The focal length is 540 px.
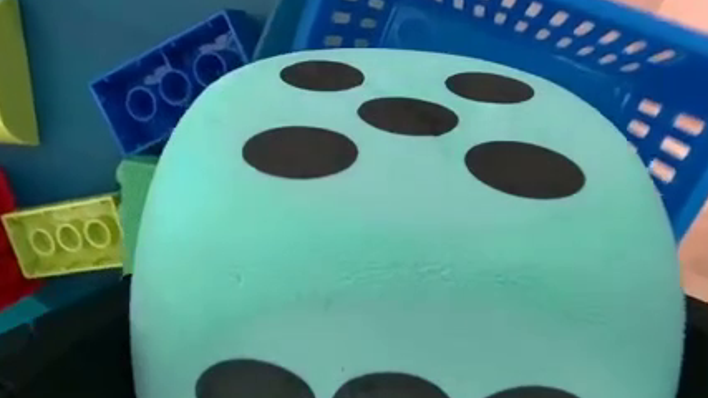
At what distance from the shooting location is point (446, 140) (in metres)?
0.09

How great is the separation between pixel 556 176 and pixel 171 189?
0.06m

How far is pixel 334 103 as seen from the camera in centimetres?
9.4

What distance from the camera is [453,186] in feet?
0.25

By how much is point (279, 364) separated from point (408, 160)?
0.04 m

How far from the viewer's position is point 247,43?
0.19m

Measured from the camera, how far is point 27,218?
0.24m

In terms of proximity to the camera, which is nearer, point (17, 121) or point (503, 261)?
point (503, 261)

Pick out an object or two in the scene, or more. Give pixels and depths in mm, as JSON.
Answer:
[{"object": "teal dotted dice cube", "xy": [402, 262], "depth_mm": 69}]

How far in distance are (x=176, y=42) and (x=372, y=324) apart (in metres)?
0.15

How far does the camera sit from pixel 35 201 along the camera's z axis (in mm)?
252

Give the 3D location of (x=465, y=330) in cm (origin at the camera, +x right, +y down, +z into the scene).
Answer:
(1.4, 1.7, 7.0)

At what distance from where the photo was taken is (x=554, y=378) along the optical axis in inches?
2.86

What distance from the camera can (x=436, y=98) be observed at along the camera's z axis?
0.10m

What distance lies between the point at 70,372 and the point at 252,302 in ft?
0.08

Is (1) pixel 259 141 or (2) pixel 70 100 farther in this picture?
(2) pixel 70 100

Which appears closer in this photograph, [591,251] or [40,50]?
[591,251]

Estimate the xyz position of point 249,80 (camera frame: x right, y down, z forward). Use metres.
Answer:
(-0.020, -0.022, 0.100)
